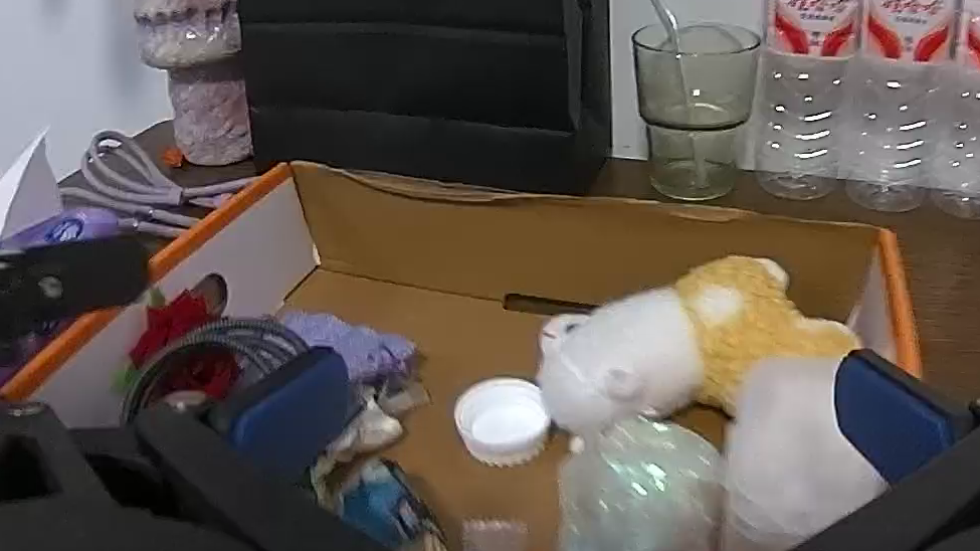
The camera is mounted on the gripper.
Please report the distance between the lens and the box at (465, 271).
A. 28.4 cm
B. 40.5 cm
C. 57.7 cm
B

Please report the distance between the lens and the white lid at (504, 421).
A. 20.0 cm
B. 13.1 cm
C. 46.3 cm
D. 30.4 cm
D

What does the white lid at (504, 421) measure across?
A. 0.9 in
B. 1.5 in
B

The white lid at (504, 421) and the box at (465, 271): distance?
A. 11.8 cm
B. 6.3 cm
A

